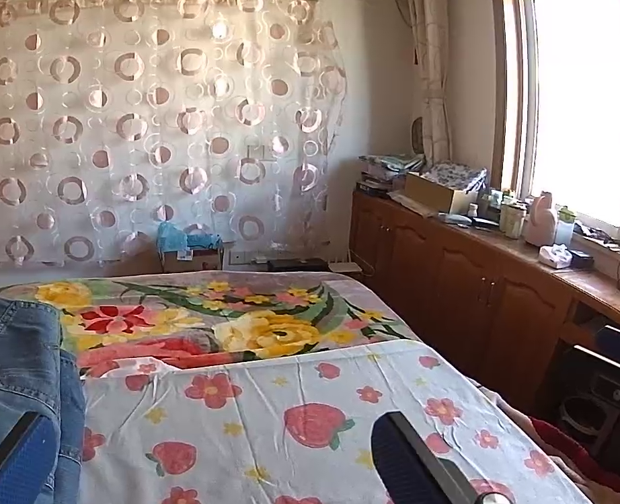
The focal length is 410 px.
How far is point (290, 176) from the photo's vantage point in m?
2.20

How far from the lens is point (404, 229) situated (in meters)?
2.04

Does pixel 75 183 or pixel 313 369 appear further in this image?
pixel 75 183

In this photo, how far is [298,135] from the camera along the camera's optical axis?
2151 mm

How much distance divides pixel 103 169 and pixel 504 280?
1.83 meters

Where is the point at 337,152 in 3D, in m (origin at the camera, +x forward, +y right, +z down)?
(2.273, 0.168, -0.549)

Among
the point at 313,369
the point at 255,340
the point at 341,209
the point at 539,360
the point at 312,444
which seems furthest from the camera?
the point at 341,209

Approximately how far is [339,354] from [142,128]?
1683mm

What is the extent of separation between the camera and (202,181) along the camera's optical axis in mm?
2048

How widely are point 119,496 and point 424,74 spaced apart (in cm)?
231.0

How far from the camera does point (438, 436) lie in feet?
1.43

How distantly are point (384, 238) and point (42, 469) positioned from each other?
2.14 metres

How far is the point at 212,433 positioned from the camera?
1.303 feet

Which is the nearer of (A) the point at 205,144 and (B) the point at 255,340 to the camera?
(B) the point at 255,340

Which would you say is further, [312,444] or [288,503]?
[312,444]

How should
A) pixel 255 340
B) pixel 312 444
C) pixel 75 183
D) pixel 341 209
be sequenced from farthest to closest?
pixel 341 209 > pixel 75 183 > pixel 255 340 > pixel 312 444

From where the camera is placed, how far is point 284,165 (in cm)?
217.0

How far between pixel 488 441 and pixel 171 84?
1.95 m

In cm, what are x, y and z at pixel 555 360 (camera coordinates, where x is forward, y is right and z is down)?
(128.2, 90.9, 34.0)

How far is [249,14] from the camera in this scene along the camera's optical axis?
188.5 cm

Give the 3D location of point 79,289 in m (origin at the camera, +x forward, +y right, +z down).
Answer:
(1.255, -0.774, 0.113)

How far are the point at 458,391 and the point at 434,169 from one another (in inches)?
67.45

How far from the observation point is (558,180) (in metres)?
1.71
